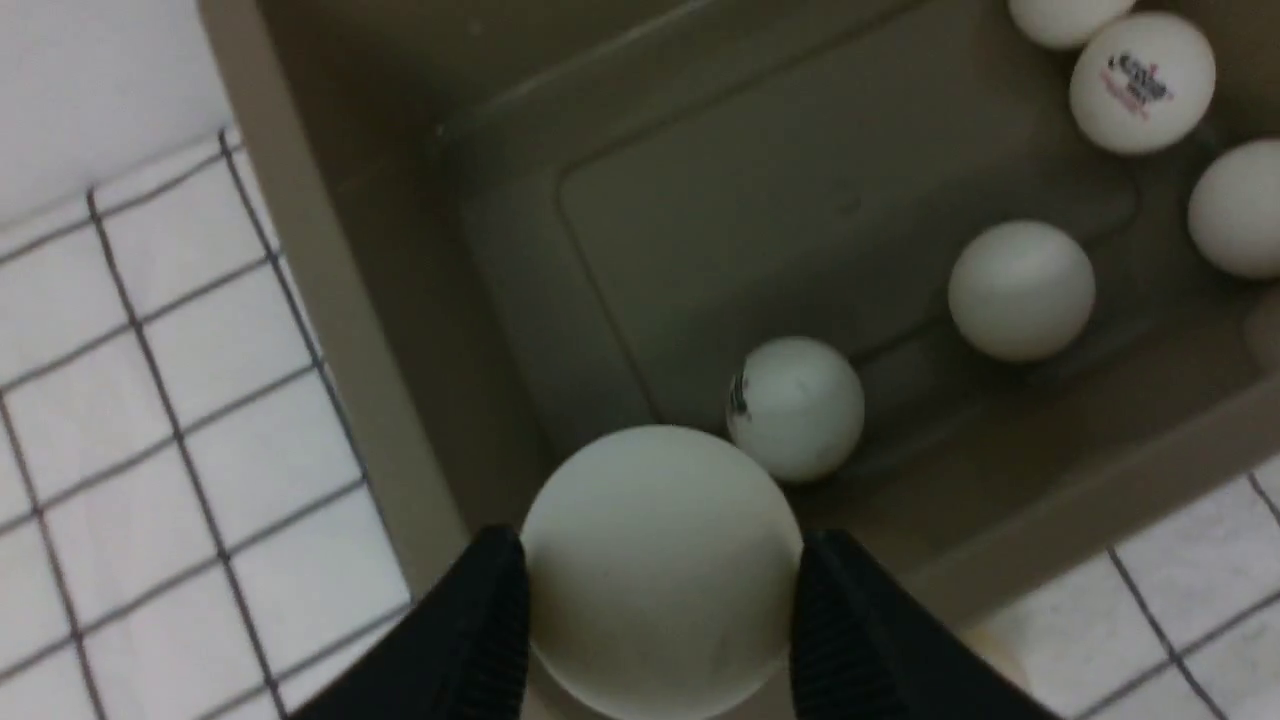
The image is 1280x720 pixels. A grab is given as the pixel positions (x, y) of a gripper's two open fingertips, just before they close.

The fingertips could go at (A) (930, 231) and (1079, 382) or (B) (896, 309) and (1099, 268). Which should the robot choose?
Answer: B

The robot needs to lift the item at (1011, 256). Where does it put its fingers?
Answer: [[896, 315], [1108, 291]]

